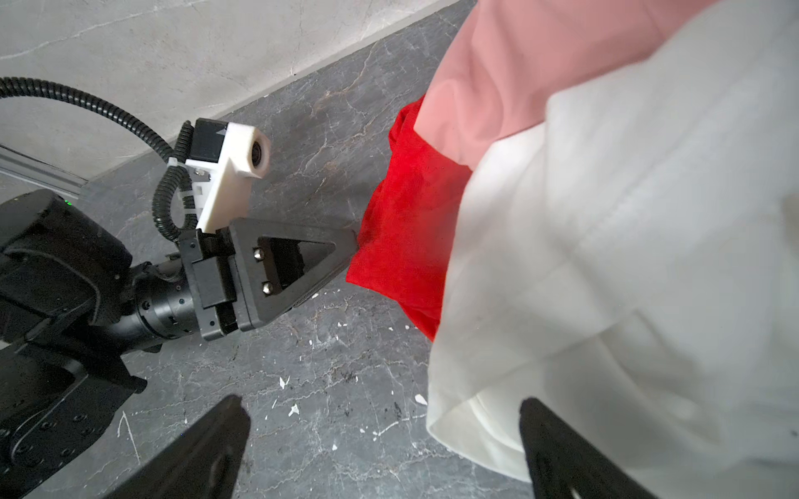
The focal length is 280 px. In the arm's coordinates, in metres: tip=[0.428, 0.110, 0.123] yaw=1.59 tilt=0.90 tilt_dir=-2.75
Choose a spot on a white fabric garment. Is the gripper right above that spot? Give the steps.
White fabric garment: at (622, 290)
Where the gripper would land: (448, 383)
Gap right in the picture ≈ 0.073 m
Gap up in the picture ≈ 0.031 m
Picture right, in the arm's axes = (cos(yaw), sin(yaw)) = (cos(1.59), sin(1.59)) = (-0.019, 1.000)
Picture up, in the arm's axes = (-sin(yaw), cos(yaw)) = (-1.000, -0.019)
Move = gap right × picture right + gap up × picture up = 0.073 × (-0.019, 1.000) + 0.031 × (-1.000, -0.019) = (-0.032, 0.072) m
Goal = tip + move = (0.428, 0.110) + (-0.032, 0.072) = (0.396, 0.182) m
Length of the move = √((-0.032)² + 0.072²) = 0.079 m
Lined up (within 0.02 m)? 0.079 ≥ 0.02, so no
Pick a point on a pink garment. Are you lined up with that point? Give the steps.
Pink garment: at (528, 47)
Where the gripper would land: (448, 383)
Gap right in the picture ≈ 0.067 m
Gap up in the picture ≈ 0.128 m
Picture right, in the arm's axes = (cos(yaw), sin(yaw)) = (cos(1.59), sin(1.59)) = (-0.019, 1.000)
Picture up, in the arm's axes = (-sin(yaw), cos(yaw)) = (-1.000, -0.019)
Move = gap right × picture right + gap up × picture up = 0.067 × (-0.019, 1.000) + 0.128 × (-1.000, -0.019) = (-0.129, 0.065) m
Goal = tip + move = (0.428, 0.110) + (-0.129, 0.065) = (0.299, 0.175) m
Length of the move = √((-0.129)² + 0.065²) = 0.144 m
Lined up (within 0.02 m)? 0.144 ≥ 0.02, so no
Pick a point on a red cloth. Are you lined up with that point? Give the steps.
Red cloth: at (406, 236)
Where the gripper would land: (448, 383)
Gap right in the picture ≈ -0.012 m
Gap up in the picture ≈ 0.087 m
Picture right, in the arm's axes = (cos(yaw), sin(yaw)) = (cos(1.59), sin(1.59)) = (-0.019, 1.000)
Picture up, in the arm's axes = (-sin(yaw), cos(yaw)) = (-1.000, -0.019)
Move = gap right × picture right + gap up × picture up = -0.012 × (-0.019, 1.000) + 0.087 × (-1.000, -0.019) = (-0.087, -0.014) m
Goal = tip + move = (0.428, 0.110) + (-0.087, -0.014) = (0.341, 0.096) m
Length of the move = √((-0.087)² + (-0.014)²) = 0.088 m
Lined up (within 0.02 m)? 0.088 ≥ 0.02, so no
